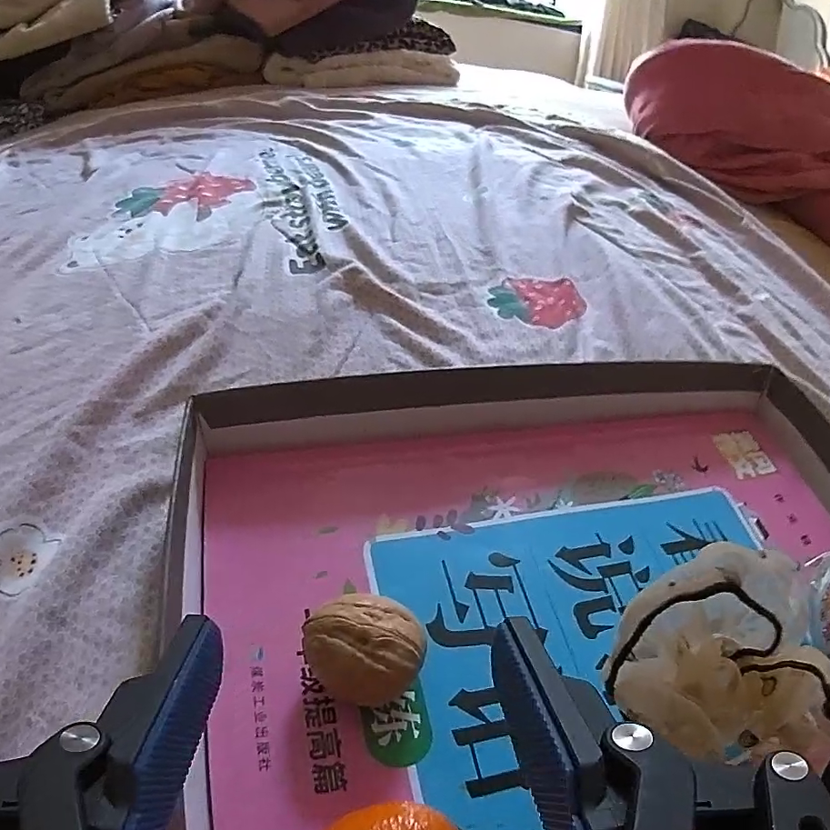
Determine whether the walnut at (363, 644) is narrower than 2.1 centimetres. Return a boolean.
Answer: False
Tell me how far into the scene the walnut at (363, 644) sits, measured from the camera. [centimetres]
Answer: 14.6
